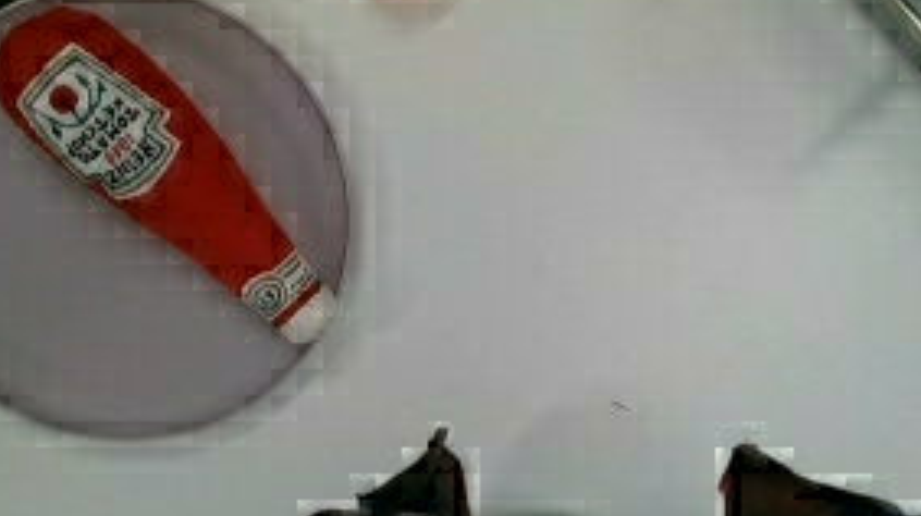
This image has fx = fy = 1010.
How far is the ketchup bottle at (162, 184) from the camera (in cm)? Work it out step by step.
Physical span: about 5.7 cm
Edge pixels: (135, 216), (212, 127)
Span in pixels = sqrt((212 - 135)^2 + (216 - 127)^2) = 118 px
Distance from the camera = focal length * physical span / span in pixels = 1010 * 5.7 / 118 = 48.8 cm
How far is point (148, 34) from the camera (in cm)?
51.3
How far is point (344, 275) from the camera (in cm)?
52.5
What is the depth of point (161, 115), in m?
0.483
